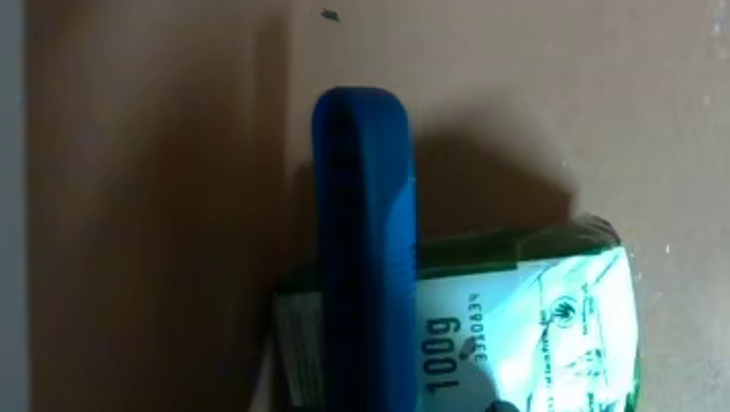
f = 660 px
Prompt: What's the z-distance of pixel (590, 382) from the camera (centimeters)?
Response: Around 9.6 centimeters.

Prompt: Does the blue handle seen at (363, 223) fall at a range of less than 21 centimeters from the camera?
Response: Yep

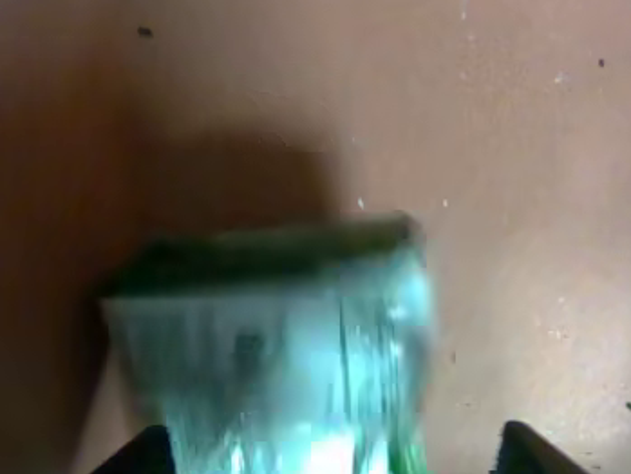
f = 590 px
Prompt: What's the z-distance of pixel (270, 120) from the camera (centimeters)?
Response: Around 13.2 centimeters.

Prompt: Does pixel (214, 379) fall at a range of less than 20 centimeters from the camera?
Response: Yep

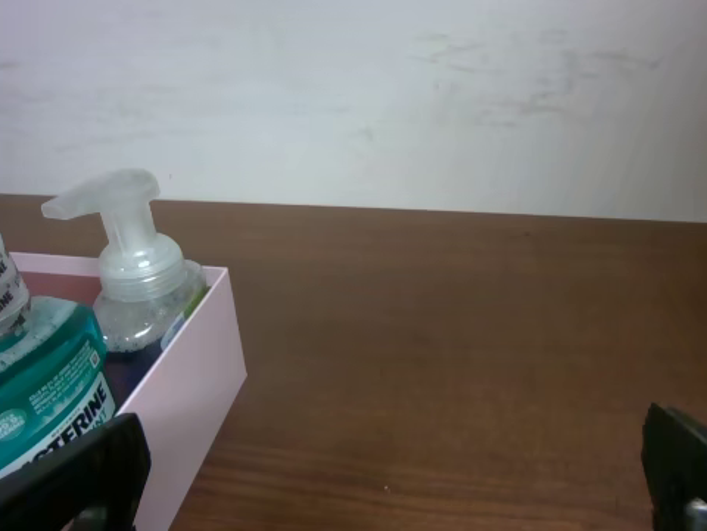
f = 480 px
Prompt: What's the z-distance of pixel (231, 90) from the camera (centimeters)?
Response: Around 58.4 centimeters.

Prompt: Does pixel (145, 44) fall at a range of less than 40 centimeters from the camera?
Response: Nope

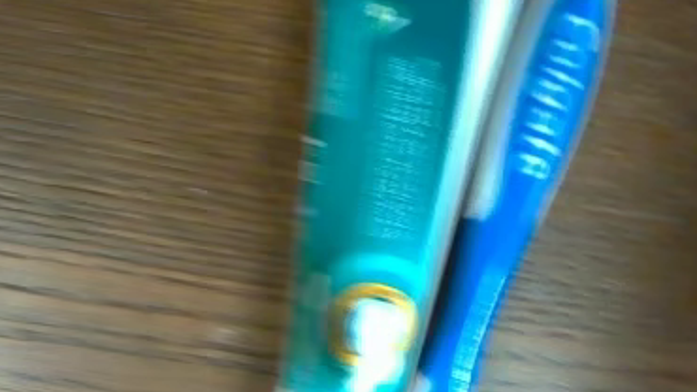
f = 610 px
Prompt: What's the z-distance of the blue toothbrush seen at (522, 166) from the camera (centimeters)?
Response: Around 11.0 centimeters.

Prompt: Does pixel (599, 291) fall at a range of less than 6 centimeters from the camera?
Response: Nope

